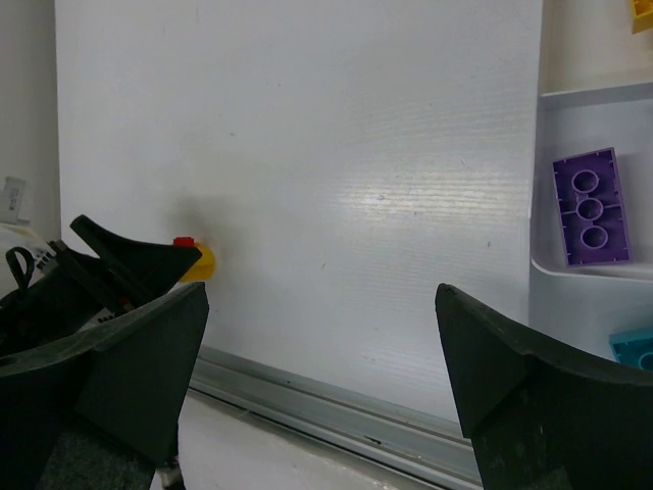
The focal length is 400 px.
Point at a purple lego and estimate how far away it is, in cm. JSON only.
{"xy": [588, 188], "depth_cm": 22.6}
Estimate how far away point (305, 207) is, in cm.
37.4
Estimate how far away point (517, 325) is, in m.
0.10
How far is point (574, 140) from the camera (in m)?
0.25
